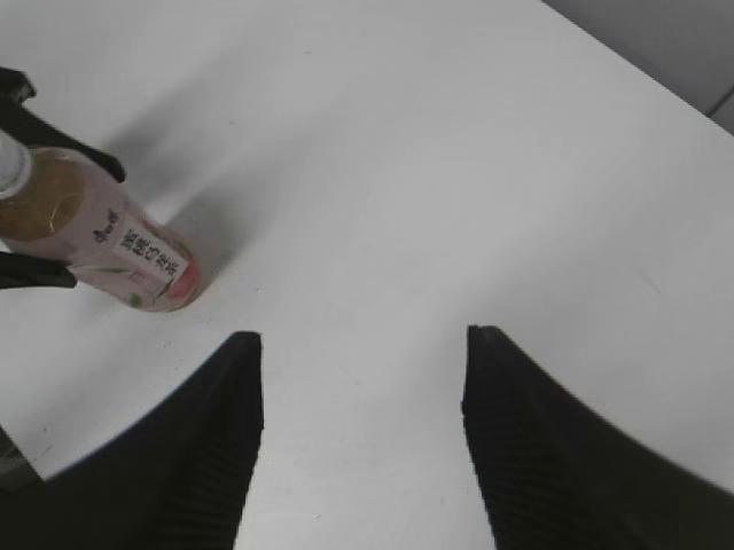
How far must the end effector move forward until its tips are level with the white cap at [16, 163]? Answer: 0.159 m
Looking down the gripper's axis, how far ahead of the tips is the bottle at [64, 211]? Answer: 0.171 m
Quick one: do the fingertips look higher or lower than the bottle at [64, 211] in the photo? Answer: Lower
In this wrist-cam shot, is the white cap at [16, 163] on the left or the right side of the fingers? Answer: Left
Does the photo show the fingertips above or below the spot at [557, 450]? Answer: Above
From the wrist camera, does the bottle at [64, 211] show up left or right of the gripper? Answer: Left
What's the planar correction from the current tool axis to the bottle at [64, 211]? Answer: 0.146 m left; 0.025 m down
